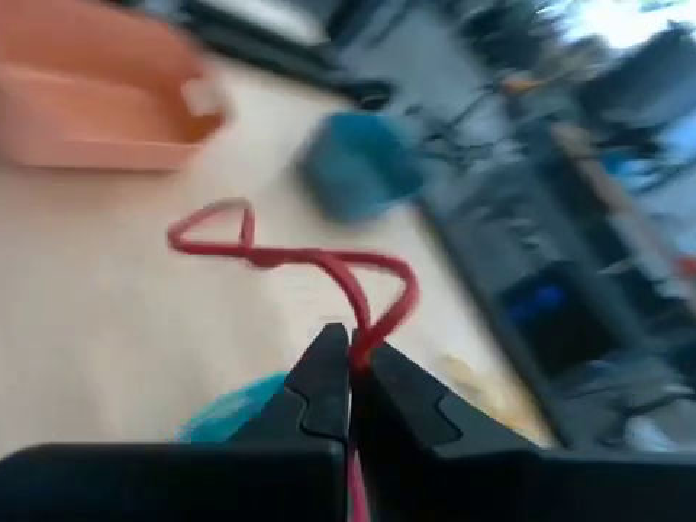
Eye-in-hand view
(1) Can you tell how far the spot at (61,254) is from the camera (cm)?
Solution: 25.2
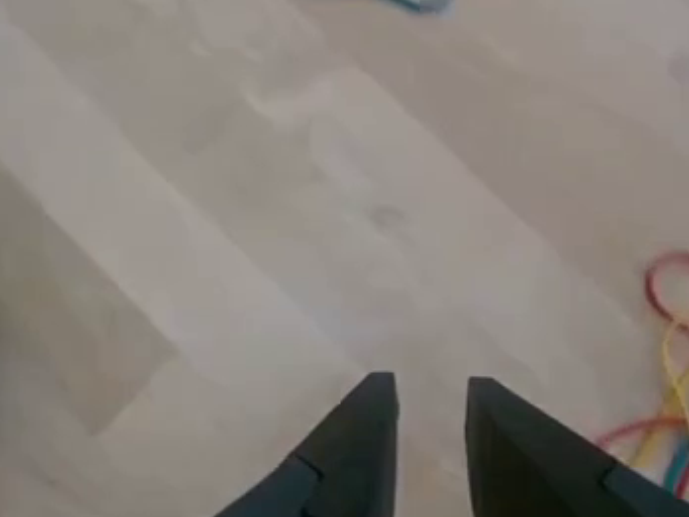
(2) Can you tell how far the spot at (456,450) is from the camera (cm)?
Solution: 25.3
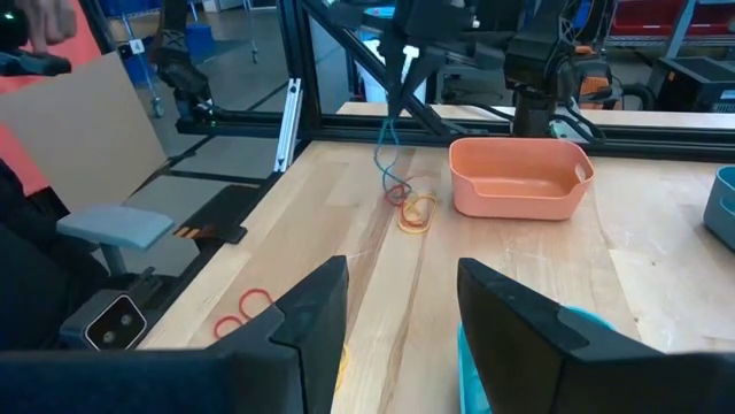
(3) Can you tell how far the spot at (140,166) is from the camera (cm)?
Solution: 231.7
